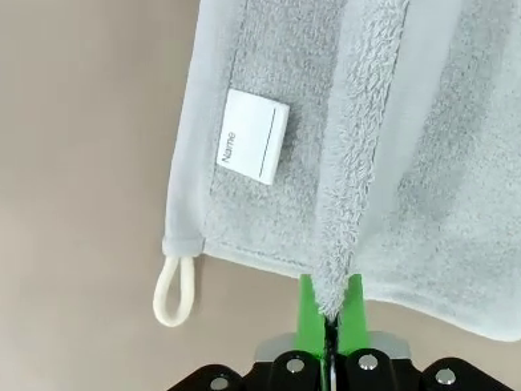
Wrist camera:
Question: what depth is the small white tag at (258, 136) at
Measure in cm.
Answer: 18 cm

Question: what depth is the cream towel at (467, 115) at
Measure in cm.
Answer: 18 cm

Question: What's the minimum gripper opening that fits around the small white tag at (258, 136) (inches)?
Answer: 1 in

